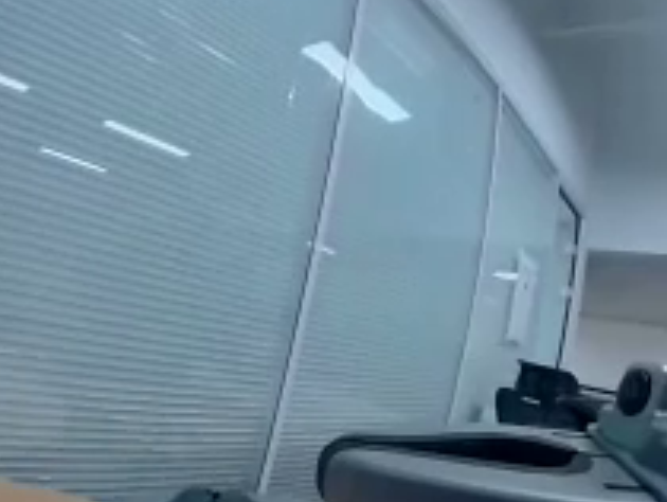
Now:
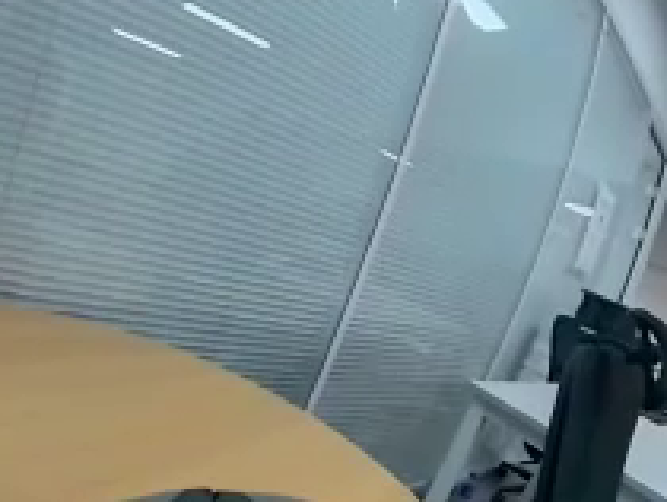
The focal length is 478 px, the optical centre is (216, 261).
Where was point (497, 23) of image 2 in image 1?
[400, 113]
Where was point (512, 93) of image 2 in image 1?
[423, 178]
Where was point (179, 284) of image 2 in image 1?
[92, 412]
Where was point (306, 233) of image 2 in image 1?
[225, 345]
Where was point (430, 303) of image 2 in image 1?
[365, 396]
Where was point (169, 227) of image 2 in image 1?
[76, 354]
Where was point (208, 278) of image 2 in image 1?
[123, 402]
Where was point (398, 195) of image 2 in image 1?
[318, 294]
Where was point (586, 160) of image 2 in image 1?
[500, 230]
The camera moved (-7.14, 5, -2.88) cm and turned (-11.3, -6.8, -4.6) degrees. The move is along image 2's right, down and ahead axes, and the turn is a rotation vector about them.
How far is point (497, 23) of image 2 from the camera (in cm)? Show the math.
Same point in image 1: (400, 113)
Lens distortion: too large to triangulate
Estimated depth ≈ 126.0 cm
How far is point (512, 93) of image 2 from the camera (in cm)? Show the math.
Same point in image 1: (423, 178)
Lens distortion: too large to triangulate
Estimated depth ≈ 138.9 cm
